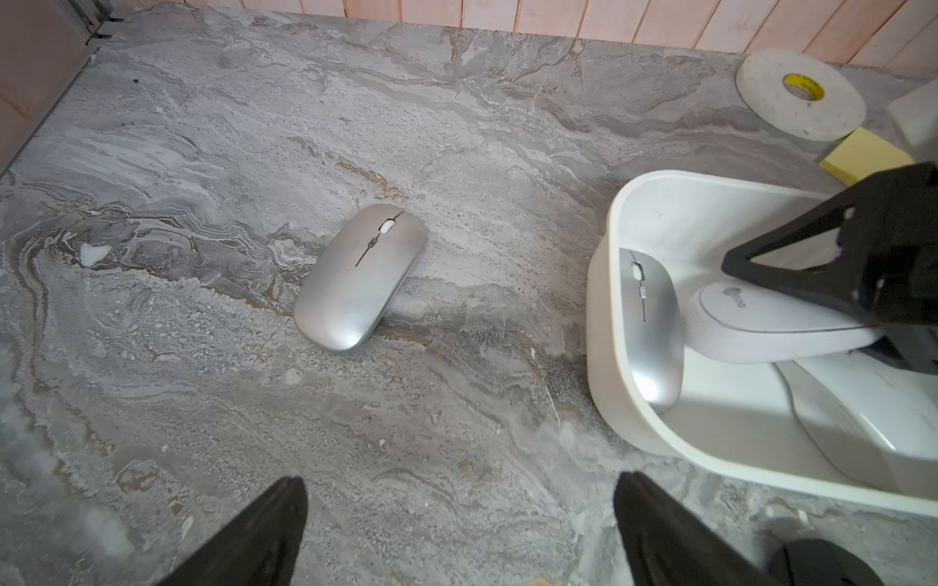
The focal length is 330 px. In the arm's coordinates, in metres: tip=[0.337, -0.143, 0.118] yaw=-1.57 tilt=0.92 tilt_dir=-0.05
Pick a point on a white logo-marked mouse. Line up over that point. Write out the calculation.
White logo-marked mouse: pixel (761, 324)
Where the gripper would land: (450, 477)
Offset right in the picture ≈ 0.166 m
Offset up in the picture ≈ 0.069 m
Picture right, in the arm's axes = (cos(yaw), sin(yaw)) = (cos(-1.57), sin(-1.57)) = (0.001, -1.000)
Picture up, in the arm's axes = (-sin(yaw), cos(yaw)) = (1.000, 0.001)
Move = offset right × picture right + offset up × picture up = 0.166 × (0.001, -1.000) + 0.069 × (1.000, 0.001) = (0.069, -0.166) m
New position = tip + move = (0.337, -0.143) + (0.069, -0.166) = (0.406, -0.309) m
Distance to move = √(0.069² + (-0.166)²) = 0.180 m
Lined up already (within 0.02 m)? 0.180 ≥ 0.02, so no
